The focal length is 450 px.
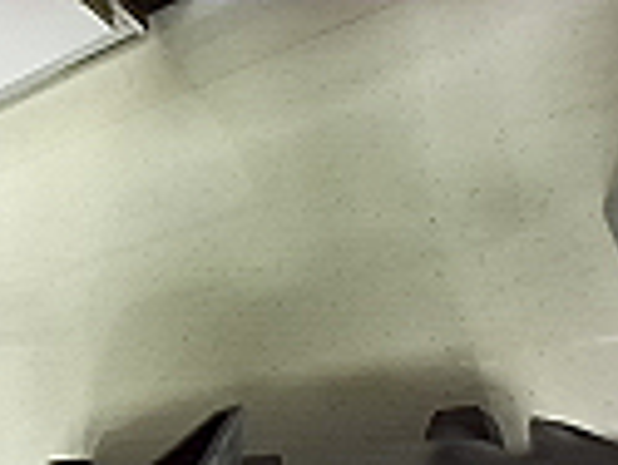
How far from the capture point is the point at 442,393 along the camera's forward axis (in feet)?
1.855

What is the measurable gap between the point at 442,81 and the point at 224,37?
0.407 meters

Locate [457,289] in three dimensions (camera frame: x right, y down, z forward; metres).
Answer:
(0.198, 0.076, 0.589)

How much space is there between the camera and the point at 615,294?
52.3cm

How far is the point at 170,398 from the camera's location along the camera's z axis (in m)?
0.712

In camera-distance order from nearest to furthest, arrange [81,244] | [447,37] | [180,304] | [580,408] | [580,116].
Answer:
[580,408], [580,116], [447,37], [180,304], [81,244]

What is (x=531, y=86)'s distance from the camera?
0.607m

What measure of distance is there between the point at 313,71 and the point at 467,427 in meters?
0.567

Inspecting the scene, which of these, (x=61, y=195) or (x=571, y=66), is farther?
(x=61, y=195)

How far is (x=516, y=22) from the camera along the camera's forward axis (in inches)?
24.84

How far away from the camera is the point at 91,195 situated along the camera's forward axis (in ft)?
2.823

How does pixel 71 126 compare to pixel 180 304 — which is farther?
pixel 71 126

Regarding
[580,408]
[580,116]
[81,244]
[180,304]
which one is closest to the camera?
[580,408]

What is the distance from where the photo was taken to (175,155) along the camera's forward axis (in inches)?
31.71

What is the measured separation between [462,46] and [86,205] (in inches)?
28.15

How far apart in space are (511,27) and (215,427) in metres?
0.690

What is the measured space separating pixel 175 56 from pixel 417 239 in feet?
1.889

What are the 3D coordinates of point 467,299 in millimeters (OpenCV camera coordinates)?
(209, 88, 582)

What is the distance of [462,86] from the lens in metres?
0.642

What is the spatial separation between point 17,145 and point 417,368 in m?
0.921

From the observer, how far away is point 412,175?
2.110 feet

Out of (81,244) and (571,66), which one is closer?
(571,66)

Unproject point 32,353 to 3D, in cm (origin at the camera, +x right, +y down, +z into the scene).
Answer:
(-50.7, 22.3, 83.8)
